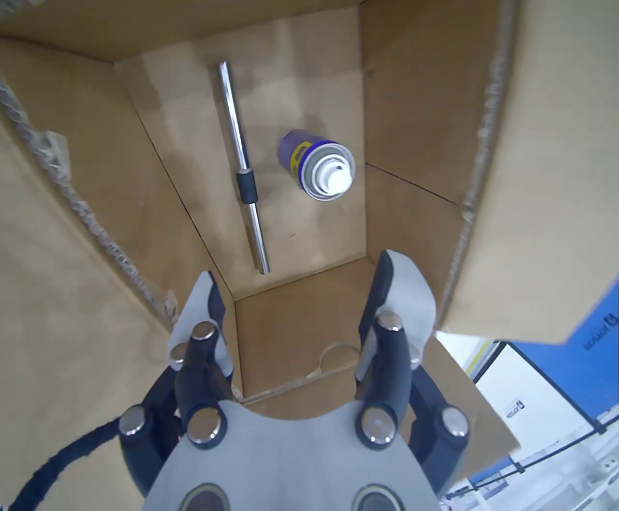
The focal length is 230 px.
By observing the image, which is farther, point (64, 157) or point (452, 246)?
point (452, 246)

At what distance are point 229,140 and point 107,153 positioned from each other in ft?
0.399

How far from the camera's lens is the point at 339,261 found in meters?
0.359

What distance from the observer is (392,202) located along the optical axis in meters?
0.252

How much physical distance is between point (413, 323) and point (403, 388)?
0.029 m

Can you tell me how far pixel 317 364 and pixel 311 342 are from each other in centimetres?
2.8

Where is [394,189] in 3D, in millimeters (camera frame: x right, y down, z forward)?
(99, -71, 242)

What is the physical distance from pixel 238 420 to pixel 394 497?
0.038 metres

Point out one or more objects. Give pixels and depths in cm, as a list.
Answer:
- blue spray can (318, 167): 17.3 cm
- shiny metal rod (241, 164): 24.2 cm

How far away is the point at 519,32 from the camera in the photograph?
0.326 ft

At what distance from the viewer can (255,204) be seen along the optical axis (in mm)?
273

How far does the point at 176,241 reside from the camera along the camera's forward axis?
203 millimetres

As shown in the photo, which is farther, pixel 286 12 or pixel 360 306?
pixel 360 306

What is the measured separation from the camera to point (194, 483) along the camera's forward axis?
0.155 feet

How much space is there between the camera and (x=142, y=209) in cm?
16.0

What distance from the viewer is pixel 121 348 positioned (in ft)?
0.425

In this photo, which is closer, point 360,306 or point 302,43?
point 302,43

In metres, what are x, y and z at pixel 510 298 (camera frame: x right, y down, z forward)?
(0.190, 0.036, 0.200)
